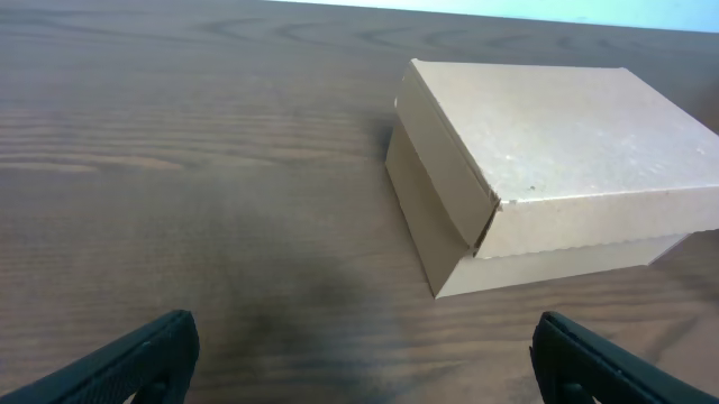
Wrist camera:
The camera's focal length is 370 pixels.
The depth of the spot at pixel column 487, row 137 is 20.2 centimeters.
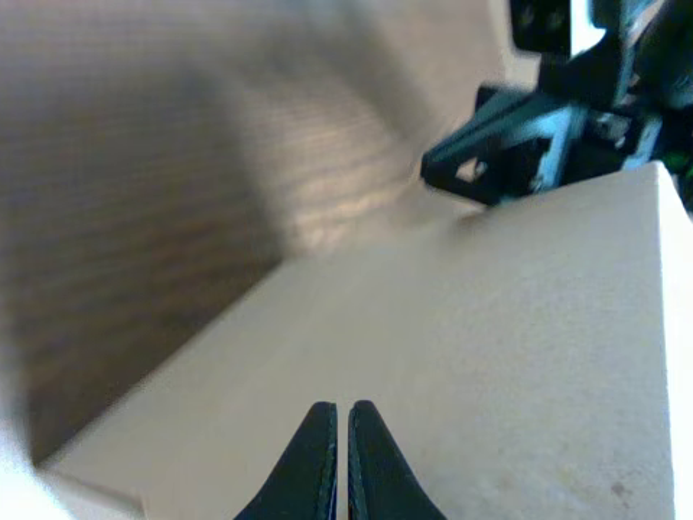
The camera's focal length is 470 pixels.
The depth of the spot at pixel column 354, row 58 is 47.1 centimeters.
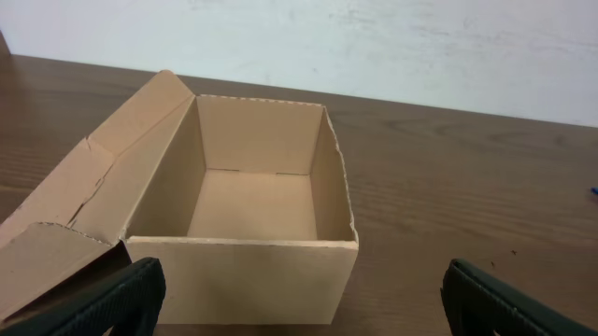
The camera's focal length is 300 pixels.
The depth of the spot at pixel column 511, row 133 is 57.6 centimeters.
